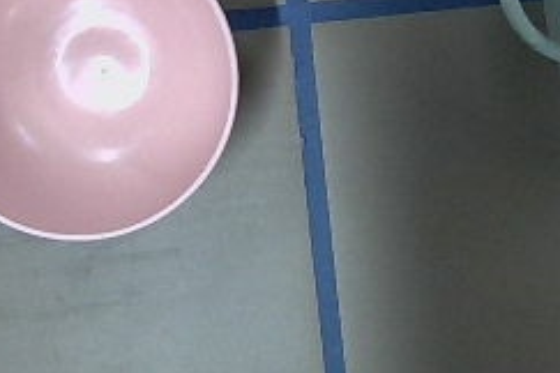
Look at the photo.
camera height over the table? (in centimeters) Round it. 49 cm
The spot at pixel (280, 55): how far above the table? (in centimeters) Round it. 0 cm
